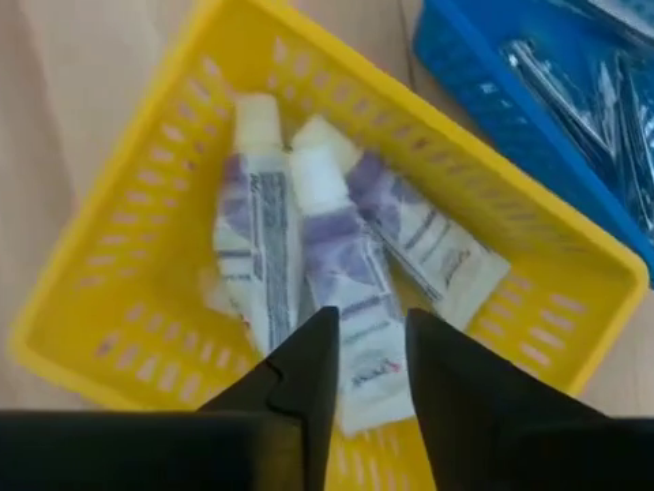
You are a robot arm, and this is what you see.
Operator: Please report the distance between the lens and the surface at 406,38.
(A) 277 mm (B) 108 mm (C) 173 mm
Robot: C
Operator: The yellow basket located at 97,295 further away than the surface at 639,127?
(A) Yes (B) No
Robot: B
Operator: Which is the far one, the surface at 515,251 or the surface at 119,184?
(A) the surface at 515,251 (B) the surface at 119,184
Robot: A
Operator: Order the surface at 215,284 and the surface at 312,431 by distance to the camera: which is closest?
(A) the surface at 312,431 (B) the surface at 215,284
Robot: A
